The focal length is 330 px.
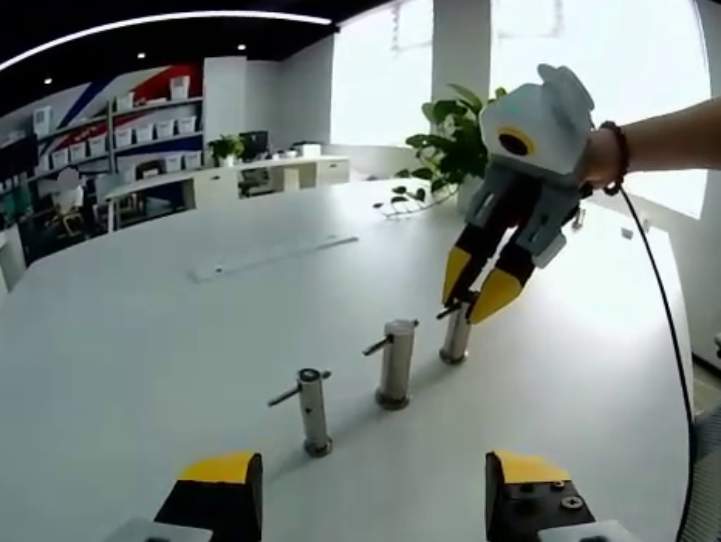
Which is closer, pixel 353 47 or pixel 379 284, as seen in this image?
pixel 379 284

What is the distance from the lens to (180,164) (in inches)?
165.16

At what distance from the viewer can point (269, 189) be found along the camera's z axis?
4070 millimetres

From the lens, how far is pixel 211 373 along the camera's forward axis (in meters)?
0.251

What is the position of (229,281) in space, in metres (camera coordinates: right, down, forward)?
(-0.180, 0.010, 0.429)

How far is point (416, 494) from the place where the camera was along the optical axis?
6.13 inches

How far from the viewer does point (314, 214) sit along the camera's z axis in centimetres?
79.1

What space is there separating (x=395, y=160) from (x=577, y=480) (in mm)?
3635

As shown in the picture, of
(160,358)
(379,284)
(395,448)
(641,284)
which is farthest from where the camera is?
(641,284)

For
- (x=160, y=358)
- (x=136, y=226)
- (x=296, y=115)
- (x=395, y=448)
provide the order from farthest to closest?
(x=296, y=115) > (x=136, y=226) > (x=160, y=358) > (x=395, y=448)

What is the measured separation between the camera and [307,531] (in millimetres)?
132

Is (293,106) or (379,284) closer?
(379,284)

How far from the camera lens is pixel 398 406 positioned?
22.3 centimetres

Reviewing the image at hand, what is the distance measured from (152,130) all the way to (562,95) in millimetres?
5173

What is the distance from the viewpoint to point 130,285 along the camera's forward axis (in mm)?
419

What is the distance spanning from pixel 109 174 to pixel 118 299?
15.301 ft

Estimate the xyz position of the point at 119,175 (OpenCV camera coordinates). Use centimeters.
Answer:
(-342.2, -149.0, 365.2)

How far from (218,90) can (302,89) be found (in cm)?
133.3

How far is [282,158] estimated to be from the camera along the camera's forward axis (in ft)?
11.213

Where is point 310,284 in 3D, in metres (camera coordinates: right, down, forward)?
(-0.064, 0.016, 0.417)

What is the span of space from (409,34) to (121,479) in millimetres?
3957

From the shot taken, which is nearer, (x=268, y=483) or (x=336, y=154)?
(x=268, y=483)

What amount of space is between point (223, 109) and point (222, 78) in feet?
1.851
